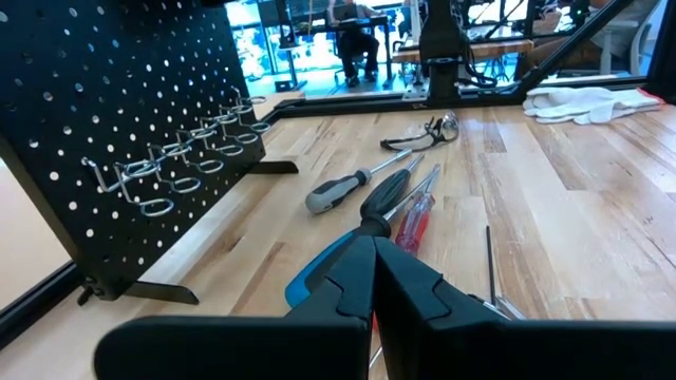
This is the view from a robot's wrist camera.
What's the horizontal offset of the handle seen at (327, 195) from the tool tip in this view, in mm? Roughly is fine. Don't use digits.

left twenty-seven millimetres

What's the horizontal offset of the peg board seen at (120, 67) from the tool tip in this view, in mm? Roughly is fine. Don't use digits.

left two hundred five millimetres

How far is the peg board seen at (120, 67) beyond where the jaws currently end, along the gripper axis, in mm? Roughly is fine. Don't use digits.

two hundred twenty-one millimetres

